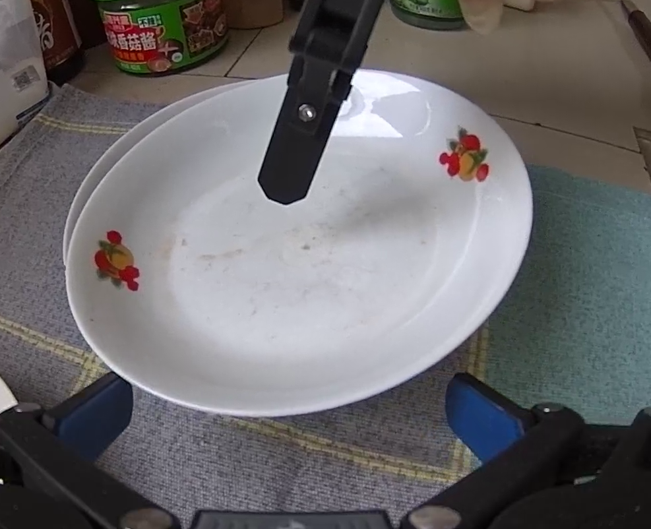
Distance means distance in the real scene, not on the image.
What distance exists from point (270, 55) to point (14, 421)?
326 millimetres

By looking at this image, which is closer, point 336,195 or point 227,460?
point 227,460

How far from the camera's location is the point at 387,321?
0.562 feet

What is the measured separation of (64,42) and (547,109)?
1.198 feet

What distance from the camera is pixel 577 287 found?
0.705 feet

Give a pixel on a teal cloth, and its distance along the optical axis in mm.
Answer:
(592,279), 217 mm

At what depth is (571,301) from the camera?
210 millimetres

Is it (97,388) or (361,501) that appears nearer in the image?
(97,388)

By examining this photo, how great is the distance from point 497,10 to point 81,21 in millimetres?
341

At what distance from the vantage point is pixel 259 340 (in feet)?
0.588

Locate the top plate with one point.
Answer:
[296, 279]

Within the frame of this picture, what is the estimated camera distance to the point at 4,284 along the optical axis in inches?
8.61

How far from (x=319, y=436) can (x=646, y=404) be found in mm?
145

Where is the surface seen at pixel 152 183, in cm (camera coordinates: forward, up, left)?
(20.2, 3.5, 7.5)

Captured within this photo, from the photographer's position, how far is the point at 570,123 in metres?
0.298

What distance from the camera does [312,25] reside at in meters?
0.116

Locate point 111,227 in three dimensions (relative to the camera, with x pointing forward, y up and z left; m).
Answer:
(0.186, 0.015, 0.087)

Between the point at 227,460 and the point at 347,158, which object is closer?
the point at 227,460

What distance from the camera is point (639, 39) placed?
382 mm
